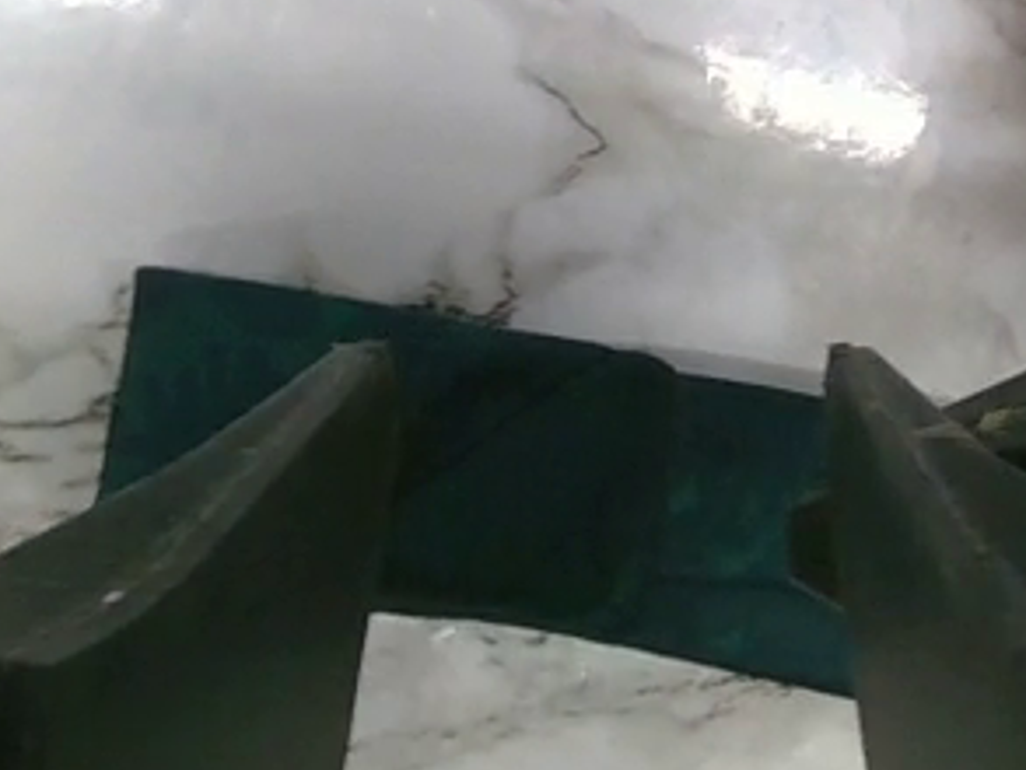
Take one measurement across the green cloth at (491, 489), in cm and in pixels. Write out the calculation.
Real size ≈ 4.2 cm
Endpoints: (468, 617), (521, 335)
Apparent size = √((521 − 468)² + (617 − 335)²) = 287 px
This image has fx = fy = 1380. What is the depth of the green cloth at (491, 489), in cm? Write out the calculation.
Distance from the camera = focal length × real size ÷ apparent size = 1380 × 4.2 ÷ 287 = 20.2 cm
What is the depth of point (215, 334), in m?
0.184
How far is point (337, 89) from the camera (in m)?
0.191
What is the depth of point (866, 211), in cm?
22.5
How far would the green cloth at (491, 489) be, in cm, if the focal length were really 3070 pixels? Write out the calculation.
Distance from the camera = focal length × real size ÷ apparent size = 3070 × 4.2 ÷ 287 = 44.9 cm
